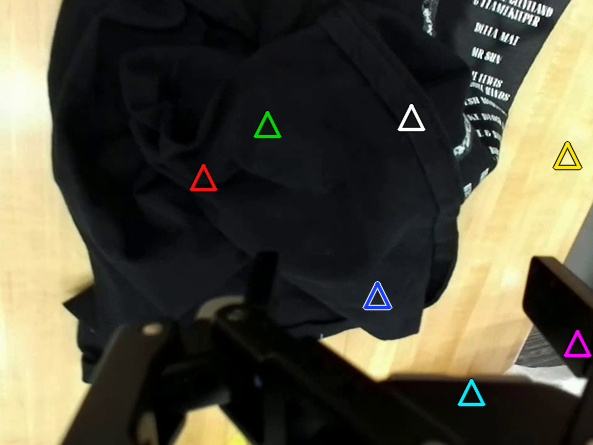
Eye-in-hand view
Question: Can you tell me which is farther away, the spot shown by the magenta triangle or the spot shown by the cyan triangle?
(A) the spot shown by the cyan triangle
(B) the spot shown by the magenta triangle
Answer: (B)

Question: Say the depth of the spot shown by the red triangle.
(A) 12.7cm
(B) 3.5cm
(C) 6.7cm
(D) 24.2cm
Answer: (D)

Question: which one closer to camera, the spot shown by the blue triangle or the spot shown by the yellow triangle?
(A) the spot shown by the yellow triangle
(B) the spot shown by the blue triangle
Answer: (B)

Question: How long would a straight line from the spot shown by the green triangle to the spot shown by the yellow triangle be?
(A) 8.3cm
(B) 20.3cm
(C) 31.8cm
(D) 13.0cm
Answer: (C)

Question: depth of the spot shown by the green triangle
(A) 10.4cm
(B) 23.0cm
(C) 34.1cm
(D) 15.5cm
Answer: (B)

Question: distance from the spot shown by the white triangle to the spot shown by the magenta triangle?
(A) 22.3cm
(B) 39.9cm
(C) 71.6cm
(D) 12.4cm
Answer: (D)

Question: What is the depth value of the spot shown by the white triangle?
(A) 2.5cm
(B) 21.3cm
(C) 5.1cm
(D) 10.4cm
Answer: (B)

